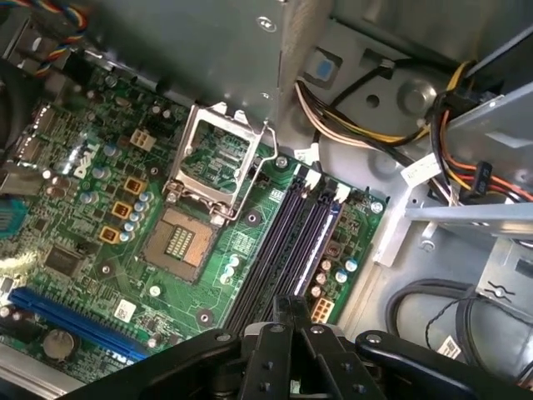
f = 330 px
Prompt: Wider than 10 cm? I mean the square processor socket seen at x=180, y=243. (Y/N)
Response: N

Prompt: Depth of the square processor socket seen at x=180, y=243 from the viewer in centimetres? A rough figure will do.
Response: ~22 cm

